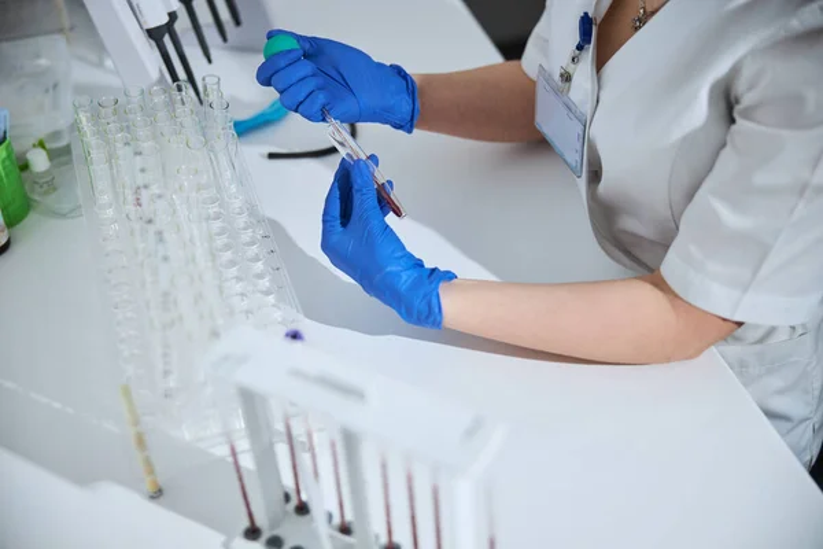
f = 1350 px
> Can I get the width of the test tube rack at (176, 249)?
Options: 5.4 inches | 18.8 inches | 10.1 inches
5.4 inches
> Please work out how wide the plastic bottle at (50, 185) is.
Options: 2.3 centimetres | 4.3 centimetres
4.3 centimetres
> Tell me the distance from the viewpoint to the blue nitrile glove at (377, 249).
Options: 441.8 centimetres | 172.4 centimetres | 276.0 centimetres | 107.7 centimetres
107.7 centimetres
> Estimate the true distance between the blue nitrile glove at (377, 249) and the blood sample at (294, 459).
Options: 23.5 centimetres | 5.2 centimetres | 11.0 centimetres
23.5 centimetres
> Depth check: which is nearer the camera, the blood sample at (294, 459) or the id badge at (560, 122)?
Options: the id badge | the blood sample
the blood sample
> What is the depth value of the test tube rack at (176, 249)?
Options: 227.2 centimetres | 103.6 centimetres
103.6 centimetres
